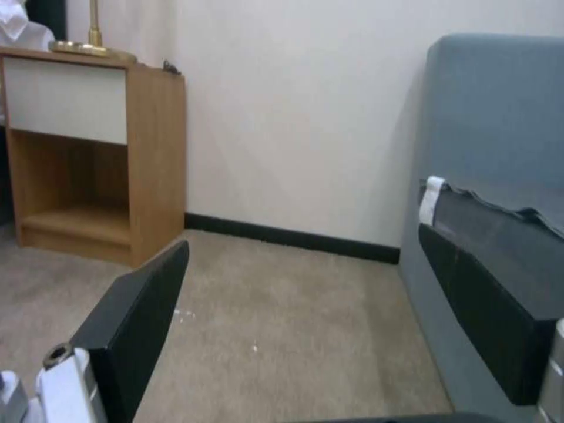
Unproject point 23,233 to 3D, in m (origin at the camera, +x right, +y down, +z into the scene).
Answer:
(-0.804, 0.059, 0.889)

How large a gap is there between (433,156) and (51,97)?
1062mm

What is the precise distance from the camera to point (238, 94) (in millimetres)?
1045

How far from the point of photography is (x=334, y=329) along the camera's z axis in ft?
2.32

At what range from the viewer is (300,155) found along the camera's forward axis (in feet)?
3.44

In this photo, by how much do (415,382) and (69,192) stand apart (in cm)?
117.0

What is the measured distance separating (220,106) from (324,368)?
0.77m

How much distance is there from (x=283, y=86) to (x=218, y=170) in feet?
1.11

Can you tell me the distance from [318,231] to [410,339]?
462mm

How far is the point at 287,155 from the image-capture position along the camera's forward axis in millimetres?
1058

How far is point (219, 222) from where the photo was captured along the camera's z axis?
1.14 meters

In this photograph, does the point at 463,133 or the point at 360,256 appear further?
the point at 360,256

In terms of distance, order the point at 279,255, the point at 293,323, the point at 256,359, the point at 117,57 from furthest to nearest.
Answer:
the point at 279,255 → the point at 117,57 → the point at 293,323 → the point at 256,359

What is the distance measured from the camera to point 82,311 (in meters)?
0.67

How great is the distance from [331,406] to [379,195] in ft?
2.15

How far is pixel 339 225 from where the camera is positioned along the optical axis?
1.08m

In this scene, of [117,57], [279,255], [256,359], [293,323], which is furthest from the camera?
[279,255]

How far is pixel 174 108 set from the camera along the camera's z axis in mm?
986

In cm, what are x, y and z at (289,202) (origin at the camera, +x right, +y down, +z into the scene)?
(2.8, -1.4, 108.8)

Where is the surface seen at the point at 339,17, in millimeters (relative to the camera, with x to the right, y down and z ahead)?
(192, -473, 952)

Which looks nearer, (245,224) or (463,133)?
(463,133)

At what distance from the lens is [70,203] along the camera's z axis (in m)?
1.04
